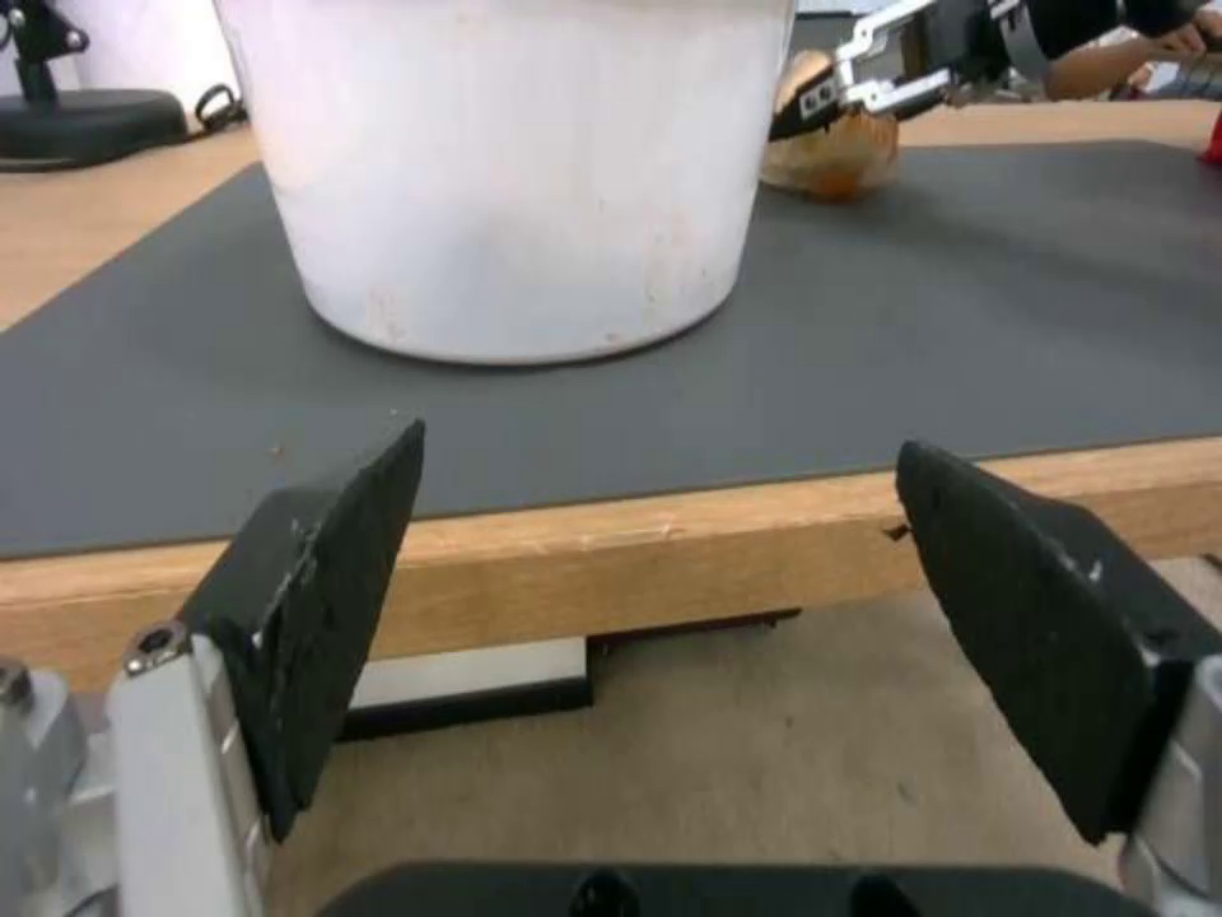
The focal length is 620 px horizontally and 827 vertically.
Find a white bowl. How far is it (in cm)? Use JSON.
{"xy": [509, 167], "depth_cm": 17.9}
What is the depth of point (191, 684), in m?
0.070
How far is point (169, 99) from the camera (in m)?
0.544
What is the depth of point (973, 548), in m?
0.103
